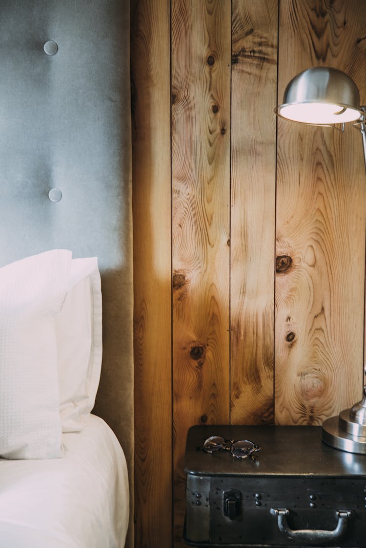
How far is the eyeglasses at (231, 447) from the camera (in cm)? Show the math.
Edges: (202, 444), (259, 451)
Actual span ~ 15.3 cm
Apparent span = sqrt((259 - 202)**2 + (451 - 444)**2) = 57 px
Focal length ~ 440 px
Distance = focal length * actual span / apparent span = 440 * 15.3 / 57 = 118.1 cm
